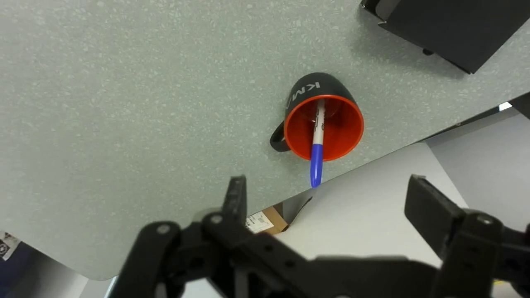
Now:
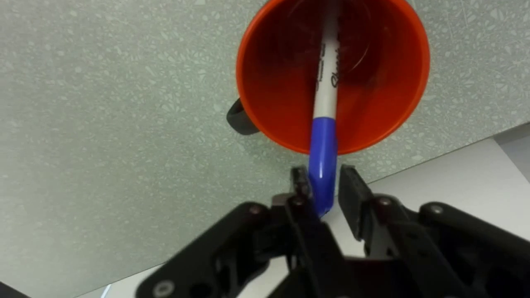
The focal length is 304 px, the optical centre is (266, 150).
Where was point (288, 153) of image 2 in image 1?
[294, 159]
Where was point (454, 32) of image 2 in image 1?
[380, 98]
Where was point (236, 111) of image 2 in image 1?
[275, 139]
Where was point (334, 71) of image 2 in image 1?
[323, 122]
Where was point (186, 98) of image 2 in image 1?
[236, 129]
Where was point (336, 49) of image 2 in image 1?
[324, 112]
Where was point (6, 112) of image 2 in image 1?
[115, 138]
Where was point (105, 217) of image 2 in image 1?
[166, 206]
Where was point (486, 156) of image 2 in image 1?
[421, 155]
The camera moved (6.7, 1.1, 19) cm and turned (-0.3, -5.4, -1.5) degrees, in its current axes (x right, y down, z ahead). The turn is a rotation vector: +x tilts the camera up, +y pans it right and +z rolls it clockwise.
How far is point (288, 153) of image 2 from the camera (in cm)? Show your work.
In image 1: (294, 159)
Lens distortion: small
Without the rotation = (294, 159) rotated by (0.3, 5.4, 1.5) degrees = (323, 159)
Shift in x = 323 - 288 = 35 px
Pixels from centre = 323 - 266 = 57 px
Depth = (focal length × move right - pixels from centre × move ahead) / shift = (304 × 6.7 - 57 × 19) / 35 = (2036.8 - 1083) / 35 = 953.8 / 35 = 27.3 cm
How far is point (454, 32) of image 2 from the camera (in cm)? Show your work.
In image 1: (380, 98)
Lens distortion: small
Without the rotation = (380, 98) rotated by (0.3, 5.4, 1.5) degrees = (416, 98)
Shift in y = 98 - 32 = 66 px
Pixels from centre = 98 - 150 = -52 px
Depth = (focal length × move down - pixels from centre × move ahead) / shift = (304 × 1.1 - (-52) × 19) / 66 = (334.4 - (-988)) / 66 = 1322.4 / 66 = 20.0 cm
